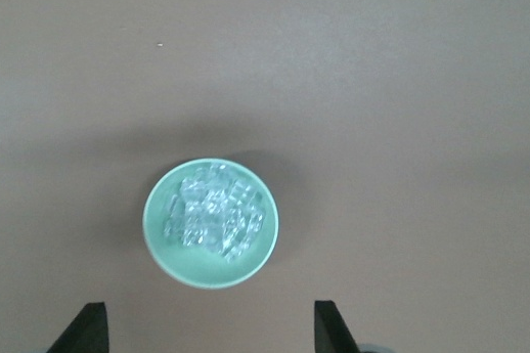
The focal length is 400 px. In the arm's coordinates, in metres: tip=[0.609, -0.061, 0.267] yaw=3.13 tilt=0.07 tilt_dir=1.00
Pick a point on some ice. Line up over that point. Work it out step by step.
Ice: pixel (217, 215)
Where the gripper would land: (232, 183)
Gap right in the picture: about -0.017 m
Gap up in the picture: about -0.035 m
Picture right, in the arm's axes = (cos(yaw), sin(yaw)) = (cos(3.13), sin(3.13)) = (-1.000, 0.012)
Picture up, in the arm's axes = (-sin(yaw), cos(yaw)) = (-0.012, -1.000)
Move = gap right * picture right + gap up * picture up = -0.017 * (-1.000, 0.012) + (-0.035) * (-0.012, -1.000) = (0.017, 0.035) m
Goal = tip + move = (0.609, -0.061) + (0.017, 0.035) = (0.626, -0.026) m
Length of the move = sqrt(0.017^2 + 0.035^2) = 0.039 m
Lined up already (within 0.02 m)? 0.039 >= 0.02, so no
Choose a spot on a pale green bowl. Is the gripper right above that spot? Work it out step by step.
Pale green bowl: pixel (199, 268)
Where the gripper would land: (232, 183)
Gap right in the picture: about -0.037 m
Gap up in the picture: about -0.092 m
Picture right, in the arm's axes = (cos(yaw), sin(yaw)) = (cos(3.13), sin(3.13)) = (-1.000, 0.012)
Picture up, in the arm's axes = (-sin(yaw), cos(yaw)) = (-0.012, -1.000)
Move = gap right * picture right + gap up * picture up = -0.037 * (-1.000, 0.012) + (-0.092) * (-0.012, -1.000) = (0.038, 0.092) m
Goal = tip + move = (0.609, -0.061) + (0.038, 0.092) = (0.647, 0.031) m
Length of the move = sqrt(0.038^2 + 0.092^2) = 0.100 m
Lined up (within 0.02 m)? 0.100 >= 0.02, so no
